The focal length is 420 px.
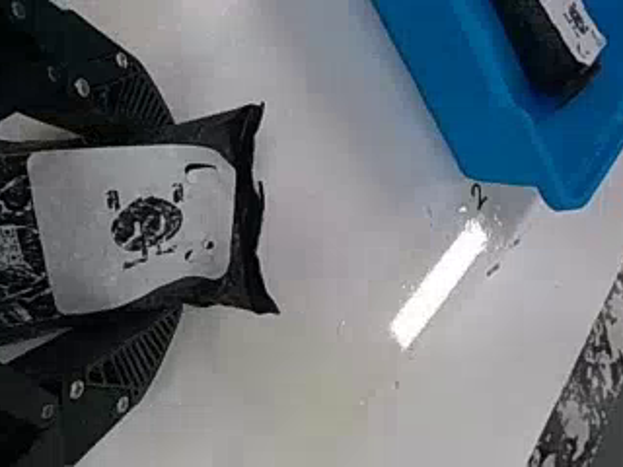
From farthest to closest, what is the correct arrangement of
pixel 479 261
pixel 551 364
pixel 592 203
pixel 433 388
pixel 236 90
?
pixel 592 203 > pixel 551 364 > pixel 479 261 > pixel 433 388 > pixel 236 90

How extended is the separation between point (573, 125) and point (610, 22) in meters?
0.165

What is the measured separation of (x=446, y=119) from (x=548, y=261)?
0.169 m

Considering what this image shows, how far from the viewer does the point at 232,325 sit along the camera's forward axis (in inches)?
8.12

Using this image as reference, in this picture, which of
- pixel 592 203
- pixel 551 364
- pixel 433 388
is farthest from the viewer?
pixel 592 203

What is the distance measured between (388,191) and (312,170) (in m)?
0.057

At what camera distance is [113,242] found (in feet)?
0.483

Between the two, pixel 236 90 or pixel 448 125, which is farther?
pixel 448 125

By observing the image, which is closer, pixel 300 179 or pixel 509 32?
pixel 300 179

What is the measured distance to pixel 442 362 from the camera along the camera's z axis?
0.918ft

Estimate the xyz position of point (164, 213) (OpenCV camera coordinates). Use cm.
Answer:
(-5.3, -0.7, 15.5)

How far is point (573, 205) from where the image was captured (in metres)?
0.239

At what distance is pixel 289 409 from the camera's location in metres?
0.219

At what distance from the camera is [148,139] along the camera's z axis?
0.503 feet

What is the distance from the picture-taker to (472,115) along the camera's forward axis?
10.08 inches

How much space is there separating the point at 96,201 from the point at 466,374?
0.844 ft

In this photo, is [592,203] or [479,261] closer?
[479,261]

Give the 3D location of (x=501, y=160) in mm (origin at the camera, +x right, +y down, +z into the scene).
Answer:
(118, -45, 259)

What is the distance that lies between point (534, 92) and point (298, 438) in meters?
0.324

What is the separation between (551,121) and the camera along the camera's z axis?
33.2 cm

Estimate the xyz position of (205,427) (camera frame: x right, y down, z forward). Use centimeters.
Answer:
(-4.9, 9.0, 19.7)

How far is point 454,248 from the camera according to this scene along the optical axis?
0.964 ft

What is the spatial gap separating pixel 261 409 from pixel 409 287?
0.387 feet
